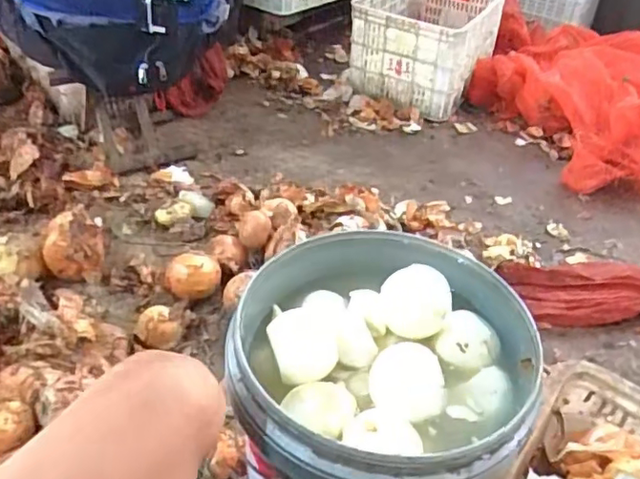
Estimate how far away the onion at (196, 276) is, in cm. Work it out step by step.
Edge pixels: (164, 276), (221, 276)
Actual size ~ 10.2 cm
Size in pixels = 221 - 164 = 57 px
Focal length ~ 590 px
Depth = focal length * actual size / size in pixels = 590 * 10.2 / 57 = 105.6 cm
